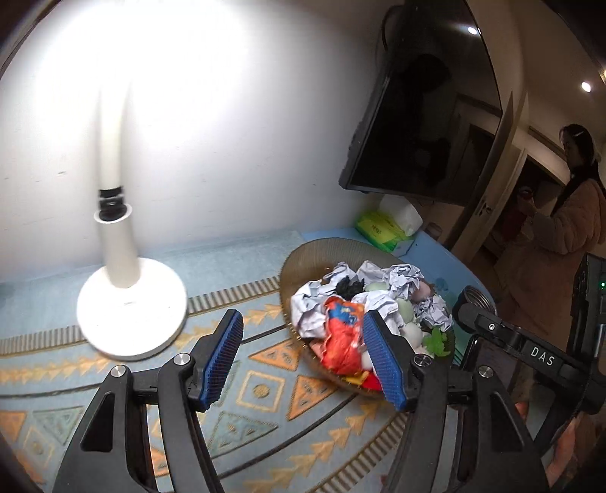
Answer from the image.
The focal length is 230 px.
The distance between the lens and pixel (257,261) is 15.1 inches.
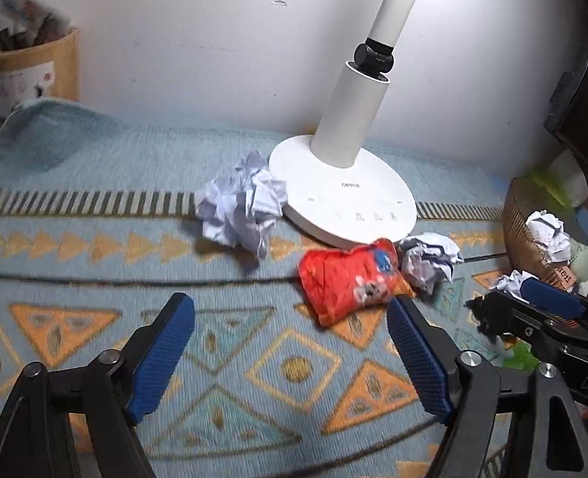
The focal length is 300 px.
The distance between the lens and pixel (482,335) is 8.8 inches.
